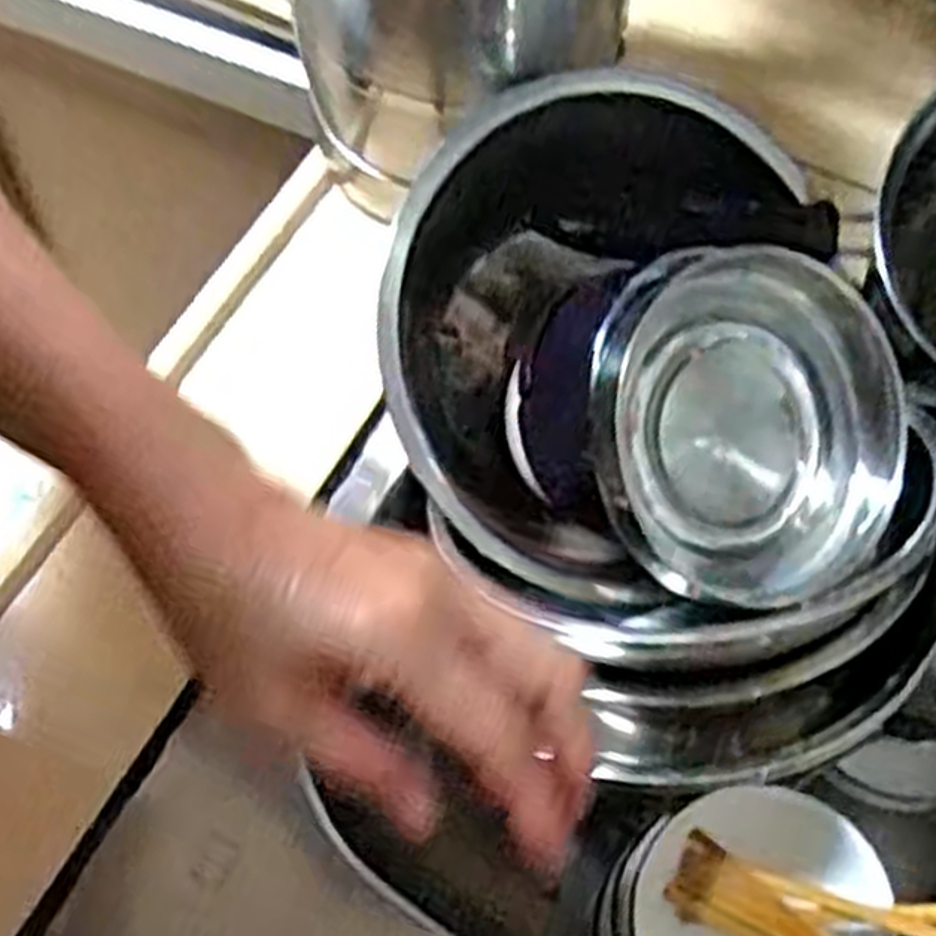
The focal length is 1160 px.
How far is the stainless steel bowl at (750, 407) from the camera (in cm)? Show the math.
Edges: (750, 247), (750, 612)
Actual size ≈ 14.3 cm
Apparent size = 612 - 247 = 365 px
Depth = focal length × actual size / apparent size = 1160 × 14.3 / 365 = 45.4 cm
